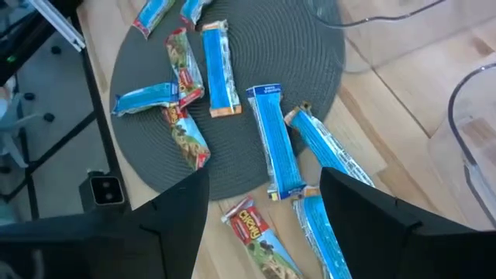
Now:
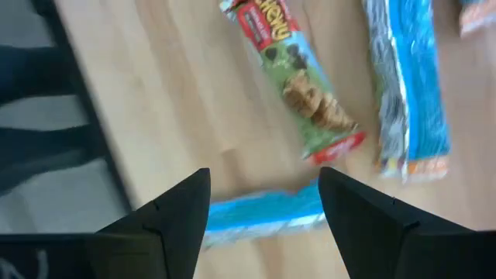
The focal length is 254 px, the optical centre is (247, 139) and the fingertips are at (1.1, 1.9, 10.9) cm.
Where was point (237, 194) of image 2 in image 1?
out of view
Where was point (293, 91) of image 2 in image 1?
[268, 269]
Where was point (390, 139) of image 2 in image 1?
out of view
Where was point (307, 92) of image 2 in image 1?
[276, 269]
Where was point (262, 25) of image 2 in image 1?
[244, 229]
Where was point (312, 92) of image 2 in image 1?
[279, 269]
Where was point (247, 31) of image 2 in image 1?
[237, 233]
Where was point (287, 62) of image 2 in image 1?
[261, 251]
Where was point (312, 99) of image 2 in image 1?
[280, 274]
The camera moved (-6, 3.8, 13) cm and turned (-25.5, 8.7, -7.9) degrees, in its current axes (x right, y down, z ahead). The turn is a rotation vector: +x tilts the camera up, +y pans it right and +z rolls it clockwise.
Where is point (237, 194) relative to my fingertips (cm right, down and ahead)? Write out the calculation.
In image 1: out of view, so can't triangulate
Depth by eye: about 19.7 cm
Right of the camera = (x - centre x) * depth / focal length = (237 - 247) * 19.7 / 254 = -0.8 cm
Down from the camera = (y - centre y) * depth / focal length = (194 - 139) * 19.7 / 254 = 4.3 cm
From the fingertips = (right, down, depth) - fingertips = (-0.8, 4.3, 19.7) - (1.1, 1.9, 10.9) = (-1.9, 2.4, 8.8) cm
If I closed now, would that point be between the fingertips? no
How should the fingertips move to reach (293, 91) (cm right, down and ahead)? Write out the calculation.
In image 1: (268, 269)
Lens distortion: small
Without the rotation = (268, 269) rotated by (25.5, -8.7, 7.9) degrees = (220, 145)
Shift in x = 220 - 293 = -73 px
Pixels from centre = 220 - 247 = -27 px
Depth = (focal length * move right - pixels from centre * move ahead) / shift = (254 * (-6) - (-27) * 13) / (-73) = (-1524 - (-351)) / (-73) = -1173 / (-73) = 16.1 cm
Right of the camera = (x - centre x) * depth / focal length = (293 - 247) * 16.1 / 254 = 2.9 cm
Down from the camera = (y - centre y) * depth / focal length = (91 - 139) * 16.1 / 254 = -3.0 cm
From the fingertips = (right, down, depth) - fingertips = (2.9, -3.0, 16.1) - (1.1, 1.9, 10.9) = (1.8, -4.9, 5.2) cm
If I closed now, would that point be between the fingertips? no
